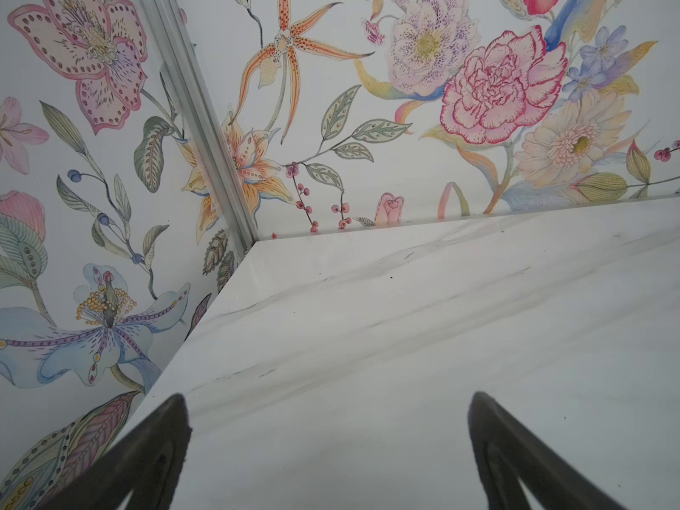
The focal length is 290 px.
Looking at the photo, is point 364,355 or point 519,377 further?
point 364,355

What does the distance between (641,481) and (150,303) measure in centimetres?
46.2

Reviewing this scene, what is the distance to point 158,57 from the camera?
394mm

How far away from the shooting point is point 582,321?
0.864 feet

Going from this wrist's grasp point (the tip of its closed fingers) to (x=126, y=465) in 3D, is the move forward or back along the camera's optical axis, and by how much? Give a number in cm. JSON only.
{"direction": "back", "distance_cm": 2.8}

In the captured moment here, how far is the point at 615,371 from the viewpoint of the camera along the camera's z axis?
0.224 metres

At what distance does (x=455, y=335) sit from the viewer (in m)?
0.277

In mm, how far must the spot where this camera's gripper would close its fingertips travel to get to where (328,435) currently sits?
151

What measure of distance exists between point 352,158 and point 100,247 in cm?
36.1

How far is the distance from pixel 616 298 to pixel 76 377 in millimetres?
523

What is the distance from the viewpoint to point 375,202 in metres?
0.508

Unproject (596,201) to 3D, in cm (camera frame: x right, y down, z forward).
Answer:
(39.2, -7.7, 45.3)

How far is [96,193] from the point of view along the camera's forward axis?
0.995ft

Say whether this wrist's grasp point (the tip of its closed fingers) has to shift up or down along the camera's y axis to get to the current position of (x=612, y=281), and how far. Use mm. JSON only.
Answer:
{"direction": "up", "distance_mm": 24}

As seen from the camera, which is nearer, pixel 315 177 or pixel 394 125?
pixel 394 125

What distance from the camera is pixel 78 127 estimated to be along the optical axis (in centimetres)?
28.7

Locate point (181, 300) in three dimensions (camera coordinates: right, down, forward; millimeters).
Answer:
(-233, 62, 414)

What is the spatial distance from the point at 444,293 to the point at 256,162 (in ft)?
1.210

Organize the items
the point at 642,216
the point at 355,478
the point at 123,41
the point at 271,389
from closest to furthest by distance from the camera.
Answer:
the point at 355,478, the point at 271,389, the point at 123,41, the point at 642,216

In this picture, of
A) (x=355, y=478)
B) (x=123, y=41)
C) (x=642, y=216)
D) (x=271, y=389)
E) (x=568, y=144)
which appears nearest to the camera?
(x=355, y=478)

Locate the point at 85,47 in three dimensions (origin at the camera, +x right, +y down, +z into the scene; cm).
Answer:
(-27.9, -21.2, 29.7)

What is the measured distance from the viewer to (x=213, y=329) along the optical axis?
0.346 metres

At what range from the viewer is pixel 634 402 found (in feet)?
0.674

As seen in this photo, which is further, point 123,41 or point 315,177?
point 315,177

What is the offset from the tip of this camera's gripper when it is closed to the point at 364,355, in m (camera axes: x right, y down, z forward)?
(0.027, 0.040, 0.181)

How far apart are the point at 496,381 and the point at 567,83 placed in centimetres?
39.5

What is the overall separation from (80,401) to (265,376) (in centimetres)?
18.8
